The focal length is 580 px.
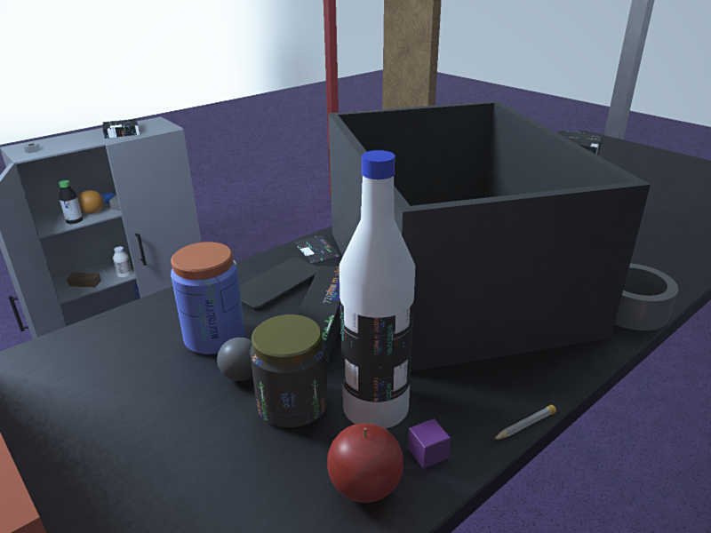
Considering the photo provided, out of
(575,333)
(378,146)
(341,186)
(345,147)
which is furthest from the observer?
(378,146)

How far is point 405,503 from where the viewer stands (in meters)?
0.561

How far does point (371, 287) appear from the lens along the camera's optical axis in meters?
0.553

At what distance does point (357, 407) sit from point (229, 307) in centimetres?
21.5

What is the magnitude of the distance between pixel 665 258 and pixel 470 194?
0.343 meters

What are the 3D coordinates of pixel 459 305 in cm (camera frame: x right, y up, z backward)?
(12.3, -4.6, -69.4)

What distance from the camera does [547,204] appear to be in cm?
65.4

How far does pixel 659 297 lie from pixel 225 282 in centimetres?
57.2

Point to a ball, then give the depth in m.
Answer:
(235, 359), 0.685 m

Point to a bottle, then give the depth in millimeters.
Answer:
(377, 305), 562 millimeters

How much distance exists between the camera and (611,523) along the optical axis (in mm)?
1530

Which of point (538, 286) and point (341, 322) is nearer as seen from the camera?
point (341, 322)

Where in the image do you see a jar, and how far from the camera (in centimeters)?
[207,296], 71.1 centimeters

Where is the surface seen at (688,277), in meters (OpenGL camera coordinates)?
(0.523, -0.017, -0.917)

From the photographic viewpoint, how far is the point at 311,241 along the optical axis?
3.399ft

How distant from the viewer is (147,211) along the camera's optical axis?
6.751 ft

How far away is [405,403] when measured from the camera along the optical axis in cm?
65.0

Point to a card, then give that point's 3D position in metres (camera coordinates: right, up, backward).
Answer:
[317, 249], at (-0.065, 0.030, -1.010)

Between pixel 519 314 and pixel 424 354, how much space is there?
12.9 cm

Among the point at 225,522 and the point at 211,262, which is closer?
the point at 225,522

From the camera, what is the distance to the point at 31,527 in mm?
239
